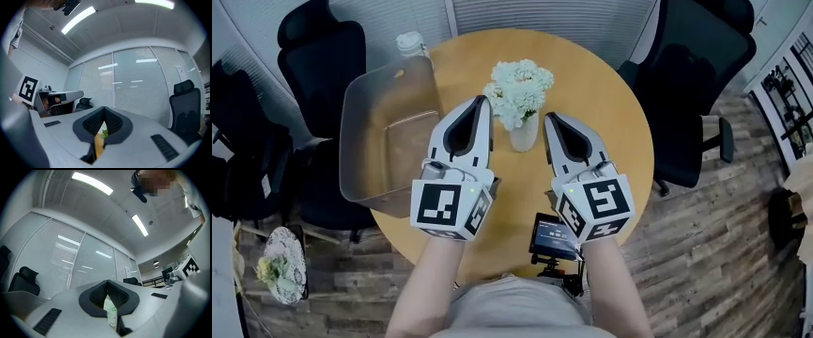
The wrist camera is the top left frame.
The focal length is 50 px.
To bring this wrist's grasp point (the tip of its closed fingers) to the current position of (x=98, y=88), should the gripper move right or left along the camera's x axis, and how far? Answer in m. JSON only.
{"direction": "left", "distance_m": 0.157}

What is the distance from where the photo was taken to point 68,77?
1820mm

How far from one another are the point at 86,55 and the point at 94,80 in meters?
1.283

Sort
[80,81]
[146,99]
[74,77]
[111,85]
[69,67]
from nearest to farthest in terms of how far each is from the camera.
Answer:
1. [146,99]
2. [111,85]
3. [80,81]
4. [74,77]
5. [69,67]

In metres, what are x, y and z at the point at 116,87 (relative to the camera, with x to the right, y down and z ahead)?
(0.208, 0.090, 0.946)

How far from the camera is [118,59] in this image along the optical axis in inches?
43.81

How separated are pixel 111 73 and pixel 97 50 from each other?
3.626ft

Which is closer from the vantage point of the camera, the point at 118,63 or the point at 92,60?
the point at 118,63

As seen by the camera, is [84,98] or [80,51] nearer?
[84,98]

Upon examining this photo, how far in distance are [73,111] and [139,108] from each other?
927 mm

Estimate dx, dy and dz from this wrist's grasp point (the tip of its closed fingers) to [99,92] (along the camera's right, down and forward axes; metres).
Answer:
(-0.115, 0.148, 0.953)

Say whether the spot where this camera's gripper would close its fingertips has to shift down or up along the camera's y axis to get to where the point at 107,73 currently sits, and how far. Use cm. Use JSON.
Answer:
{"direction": "up", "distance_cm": 28.6}

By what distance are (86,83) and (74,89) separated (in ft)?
1.799

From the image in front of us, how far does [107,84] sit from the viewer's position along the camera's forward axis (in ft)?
3.410

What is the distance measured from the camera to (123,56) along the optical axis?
1.080 meters

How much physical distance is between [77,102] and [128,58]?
1728mm

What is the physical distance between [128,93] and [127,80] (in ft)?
0.814

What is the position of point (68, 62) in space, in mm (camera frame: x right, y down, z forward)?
(-1983, -1112, 2204)

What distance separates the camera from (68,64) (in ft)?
7.087

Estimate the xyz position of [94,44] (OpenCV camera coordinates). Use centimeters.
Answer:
(-47.3, -168.0, 181.1)

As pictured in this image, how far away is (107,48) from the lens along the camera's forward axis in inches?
55.12

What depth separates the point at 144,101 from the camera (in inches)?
26.72

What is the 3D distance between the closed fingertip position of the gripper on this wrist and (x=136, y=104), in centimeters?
86.6

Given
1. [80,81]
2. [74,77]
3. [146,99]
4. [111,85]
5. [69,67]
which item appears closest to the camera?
[146,99]

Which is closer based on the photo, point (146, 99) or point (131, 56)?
point (146, 99)

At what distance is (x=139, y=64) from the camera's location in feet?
2.876

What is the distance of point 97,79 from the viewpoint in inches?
46.54
